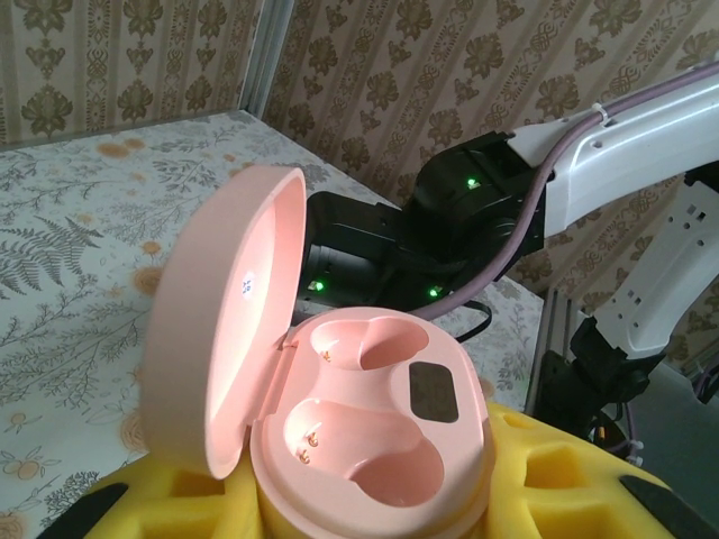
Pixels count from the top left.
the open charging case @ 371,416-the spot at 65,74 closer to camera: open charging case @ 371,416
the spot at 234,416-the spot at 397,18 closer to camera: spot at 234,416
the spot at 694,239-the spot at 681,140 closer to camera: spot at 681,140
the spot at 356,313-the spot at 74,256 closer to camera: spot at 356,313
